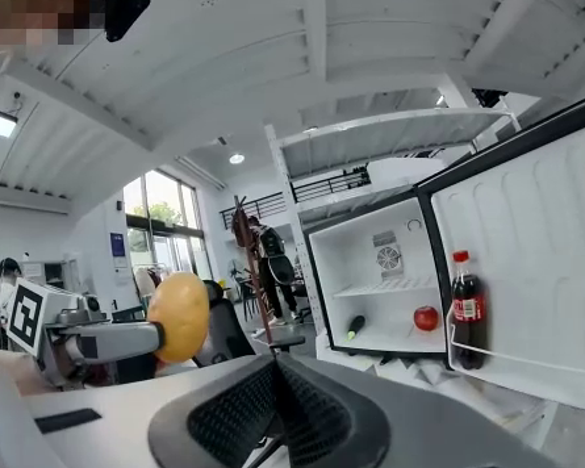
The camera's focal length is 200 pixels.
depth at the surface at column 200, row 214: 6.21 meters
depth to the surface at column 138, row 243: 3.57 meters
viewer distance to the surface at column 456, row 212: 0.34 meters
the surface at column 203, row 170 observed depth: 5.78 meters
